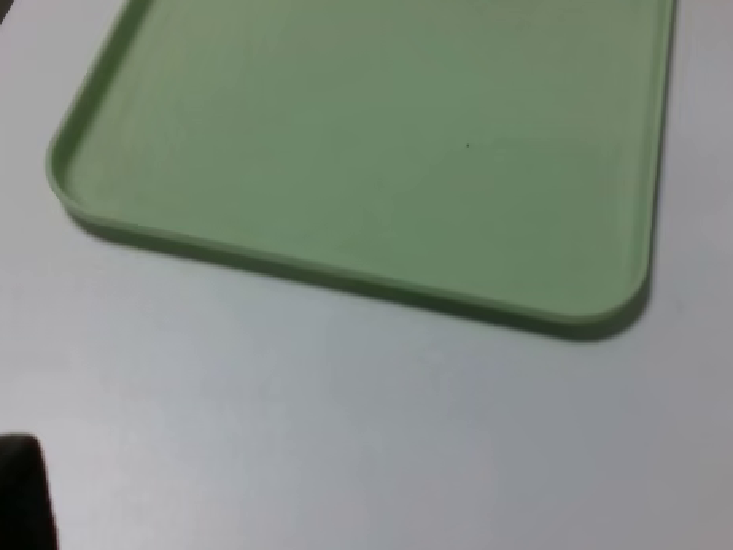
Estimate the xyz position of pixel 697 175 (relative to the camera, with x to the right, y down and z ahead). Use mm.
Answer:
(136, -41, 394)

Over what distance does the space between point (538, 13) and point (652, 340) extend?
16.7 cm

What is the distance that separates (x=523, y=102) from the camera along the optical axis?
409 mm

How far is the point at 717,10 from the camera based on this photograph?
443 millimetres

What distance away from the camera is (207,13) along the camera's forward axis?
0.435 m

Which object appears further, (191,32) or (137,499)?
(191,32)

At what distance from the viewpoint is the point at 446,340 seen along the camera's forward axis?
0.355m

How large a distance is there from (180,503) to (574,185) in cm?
19.3

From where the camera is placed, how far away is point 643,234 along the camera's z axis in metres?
0.375

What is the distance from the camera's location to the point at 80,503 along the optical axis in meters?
0.326

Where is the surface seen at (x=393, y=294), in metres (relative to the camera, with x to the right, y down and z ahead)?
(0.010, 0.008, 0.364)

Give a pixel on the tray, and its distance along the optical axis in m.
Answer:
[393, 75], 0.417 m

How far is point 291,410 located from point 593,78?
19.7 centimetres

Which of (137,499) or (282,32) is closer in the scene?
(137,499)

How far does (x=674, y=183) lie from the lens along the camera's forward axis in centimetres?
39.2

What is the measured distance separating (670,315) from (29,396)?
0.765 ft

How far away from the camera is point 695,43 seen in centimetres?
43.2
